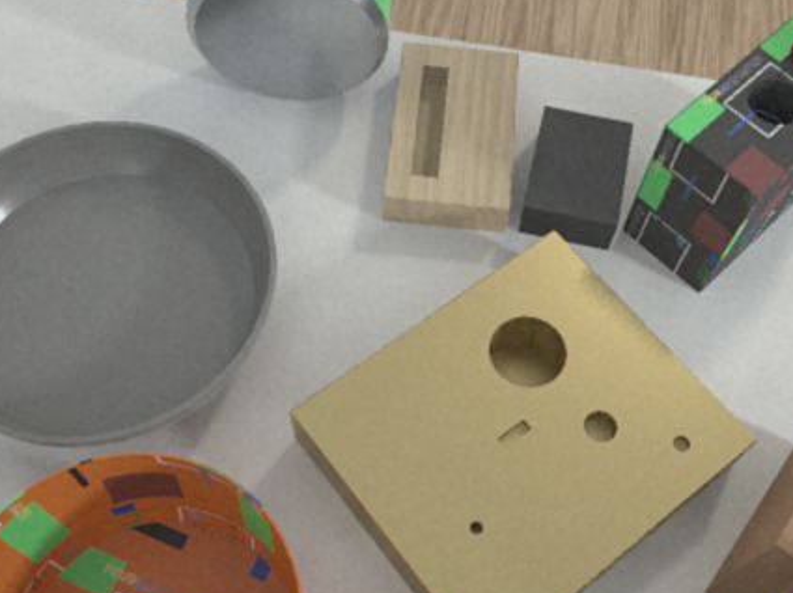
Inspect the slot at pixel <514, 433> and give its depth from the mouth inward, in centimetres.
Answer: 0.4
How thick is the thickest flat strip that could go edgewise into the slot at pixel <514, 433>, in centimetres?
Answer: 0.5
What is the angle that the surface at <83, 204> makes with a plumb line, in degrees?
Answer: 90
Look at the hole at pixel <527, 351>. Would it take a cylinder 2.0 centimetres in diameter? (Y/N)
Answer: Y
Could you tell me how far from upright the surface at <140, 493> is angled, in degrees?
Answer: 6
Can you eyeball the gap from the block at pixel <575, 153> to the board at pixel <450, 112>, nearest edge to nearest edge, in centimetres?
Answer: 0.6
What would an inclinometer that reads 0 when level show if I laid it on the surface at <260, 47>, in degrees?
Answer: 90
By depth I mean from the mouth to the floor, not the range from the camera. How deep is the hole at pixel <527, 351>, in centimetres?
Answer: 2.6
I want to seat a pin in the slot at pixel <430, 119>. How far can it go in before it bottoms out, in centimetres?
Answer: 1.3
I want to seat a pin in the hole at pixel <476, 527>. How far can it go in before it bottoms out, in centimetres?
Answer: 0.9
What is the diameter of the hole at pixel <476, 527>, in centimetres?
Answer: 0.5
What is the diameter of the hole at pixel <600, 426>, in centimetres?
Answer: 1.2
